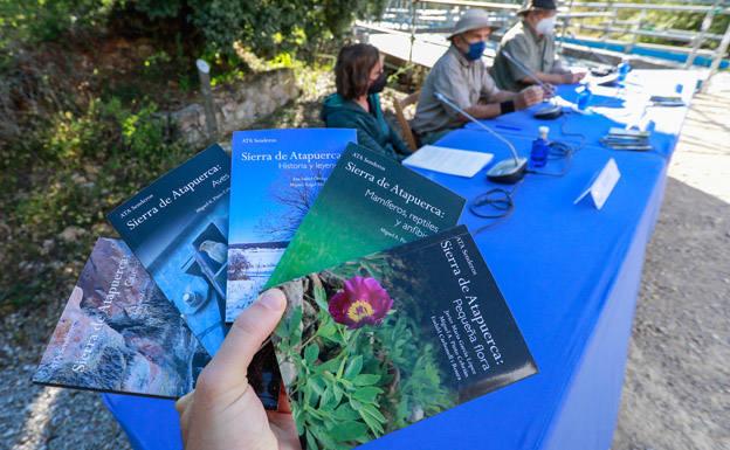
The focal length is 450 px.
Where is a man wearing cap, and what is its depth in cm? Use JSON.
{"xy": [465, 83], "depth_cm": 220.4}
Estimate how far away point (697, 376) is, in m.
1.509
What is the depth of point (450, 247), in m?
0.641
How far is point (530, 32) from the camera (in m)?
2.659
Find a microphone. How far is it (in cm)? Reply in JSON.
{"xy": [503, 166], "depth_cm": 150.7}
